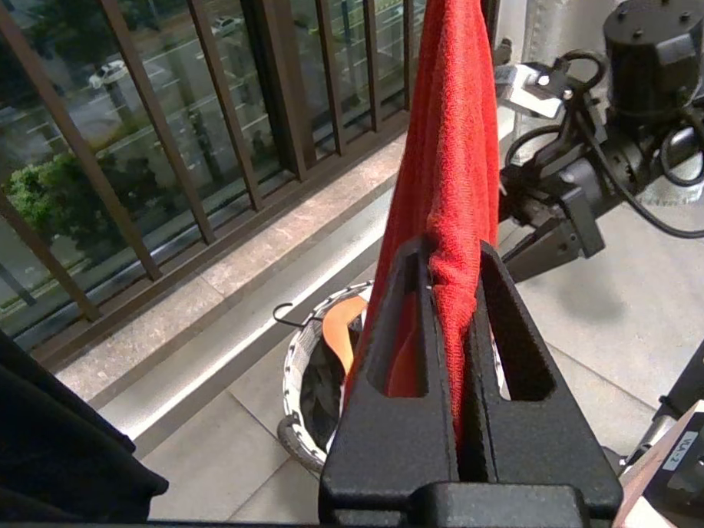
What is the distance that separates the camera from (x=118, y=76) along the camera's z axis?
0.86 metres

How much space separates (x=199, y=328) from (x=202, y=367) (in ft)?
0.46

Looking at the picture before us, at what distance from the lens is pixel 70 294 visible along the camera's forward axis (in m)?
0.93

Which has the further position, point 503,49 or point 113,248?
point 503,49

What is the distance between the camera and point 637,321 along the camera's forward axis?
1220 mm

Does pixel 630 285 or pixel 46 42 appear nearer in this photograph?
pixel 46 42

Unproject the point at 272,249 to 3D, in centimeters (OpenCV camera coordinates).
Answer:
(-17.2, -3.1, 112.0)

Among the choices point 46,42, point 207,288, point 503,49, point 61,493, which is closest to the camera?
point 61,493

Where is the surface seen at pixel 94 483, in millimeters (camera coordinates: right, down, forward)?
(-216, 186, 437)

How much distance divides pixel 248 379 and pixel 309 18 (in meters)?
0.83

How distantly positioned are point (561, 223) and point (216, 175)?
88.3cm

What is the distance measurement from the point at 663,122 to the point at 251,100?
88.6 centimetres

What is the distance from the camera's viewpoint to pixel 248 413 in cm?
118.3

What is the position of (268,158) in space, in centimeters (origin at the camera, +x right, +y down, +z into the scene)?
(-18.9, -24.3, 117.3)

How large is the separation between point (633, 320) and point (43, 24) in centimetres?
134.9

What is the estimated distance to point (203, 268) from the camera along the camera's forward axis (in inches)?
43.07

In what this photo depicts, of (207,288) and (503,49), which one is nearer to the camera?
(207,288)

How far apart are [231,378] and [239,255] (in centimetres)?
31.3

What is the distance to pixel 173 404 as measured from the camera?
1.11m

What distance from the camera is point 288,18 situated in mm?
970

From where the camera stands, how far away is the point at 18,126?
79.2cm

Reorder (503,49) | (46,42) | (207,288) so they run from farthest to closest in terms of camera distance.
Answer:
(503,49) > (207,288) > (46,42)

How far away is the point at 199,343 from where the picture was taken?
1091 mm
